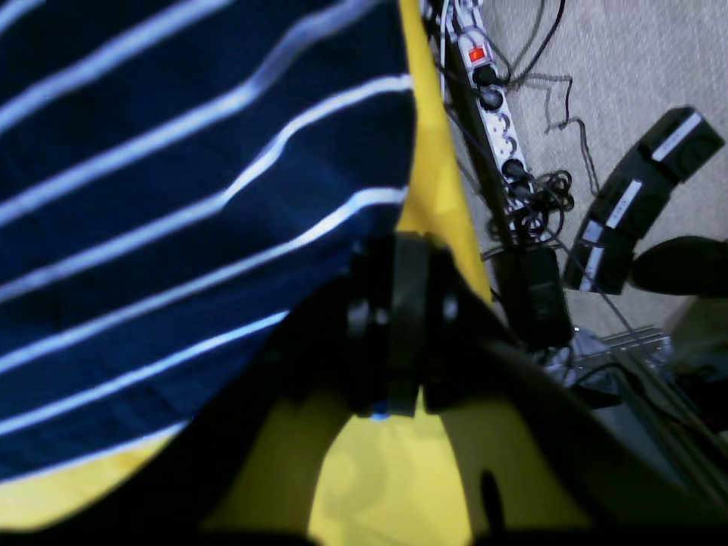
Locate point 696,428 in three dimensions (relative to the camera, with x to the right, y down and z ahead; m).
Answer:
(0.493, 0.230, 0.569)

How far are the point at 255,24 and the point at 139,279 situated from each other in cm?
10.4

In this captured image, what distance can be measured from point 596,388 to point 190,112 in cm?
88.2

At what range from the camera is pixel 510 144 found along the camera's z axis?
74.1 centimetres

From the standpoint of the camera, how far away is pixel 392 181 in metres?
0.140

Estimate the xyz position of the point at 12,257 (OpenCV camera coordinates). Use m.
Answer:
(-0.143, -0.006, 0.178)

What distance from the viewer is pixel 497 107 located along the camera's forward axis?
2.352ft

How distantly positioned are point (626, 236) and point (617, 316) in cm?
18.1

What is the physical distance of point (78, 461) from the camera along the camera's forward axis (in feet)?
0.637

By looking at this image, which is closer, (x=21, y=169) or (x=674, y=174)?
(x=21, y=169)

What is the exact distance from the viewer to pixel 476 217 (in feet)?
2.906

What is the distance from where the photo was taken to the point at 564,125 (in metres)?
0.791

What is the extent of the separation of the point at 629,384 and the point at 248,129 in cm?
80.6

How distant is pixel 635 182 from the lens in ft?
2.467

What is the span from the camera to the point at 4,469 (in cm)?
20.1

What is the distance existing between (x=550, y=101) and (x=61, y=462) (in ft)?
2.879

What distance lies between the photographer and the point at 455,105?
782mm

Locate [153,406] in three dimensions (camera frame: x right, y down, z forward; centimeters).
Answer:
(-8.8, 5.6, 18.0)

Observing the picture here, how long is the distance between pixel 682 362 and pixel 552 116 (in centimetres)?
59.8

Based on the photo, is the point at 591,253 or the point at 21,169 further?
the point at 591,253

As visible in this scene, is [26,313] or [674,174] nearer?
[26,313]
